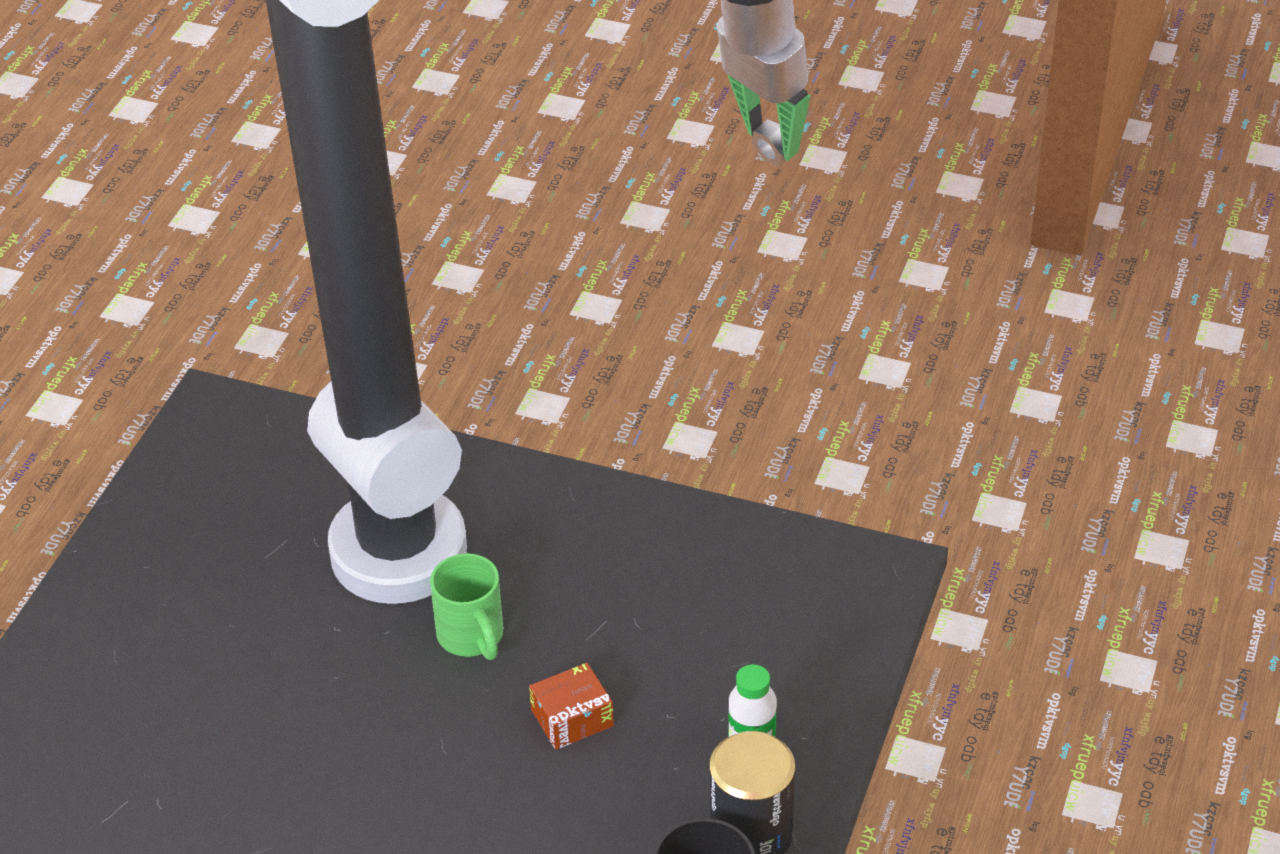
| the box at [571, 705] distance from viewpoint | 2.3 m |
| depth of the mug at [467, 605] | 2.3 m |
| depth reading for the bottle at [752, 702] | 2.2 m |
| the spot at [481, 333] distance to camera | 4.0 m |
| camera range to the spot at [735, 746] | 2.2 m |
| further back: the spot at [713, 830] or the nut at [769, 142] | the nut at [769, 142] |
